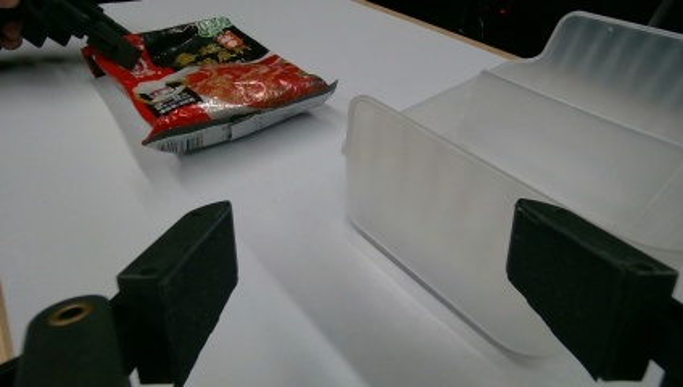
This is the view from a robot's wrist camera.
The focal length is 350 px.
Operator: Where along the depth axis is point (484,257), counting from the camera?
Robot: The depth is 136 millimeters.
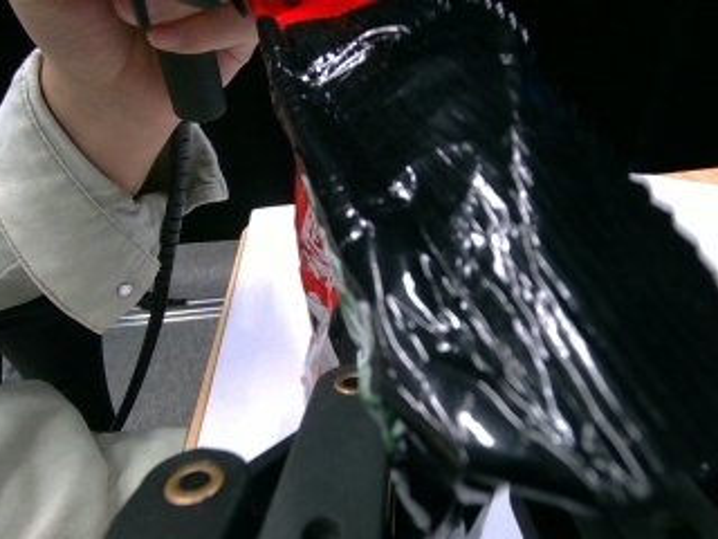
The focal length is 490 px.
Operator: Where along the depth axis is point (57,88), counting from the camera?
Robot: The depth is 238 millimeters.
